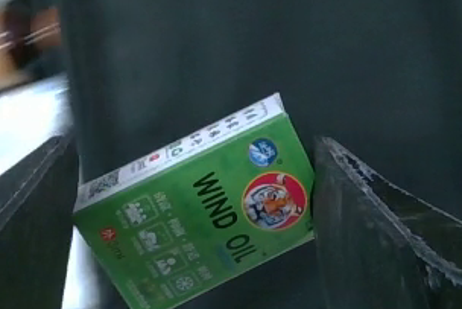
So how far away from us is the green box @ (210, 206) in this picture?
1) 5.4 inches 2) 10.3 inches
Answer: 1
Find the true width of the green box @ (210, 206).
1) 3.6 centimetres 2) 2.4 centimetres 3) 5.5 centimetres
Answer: 1
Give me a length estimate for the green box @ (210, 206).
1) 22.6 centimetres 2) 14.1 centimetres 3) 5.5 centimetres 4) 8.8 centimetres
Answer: 3
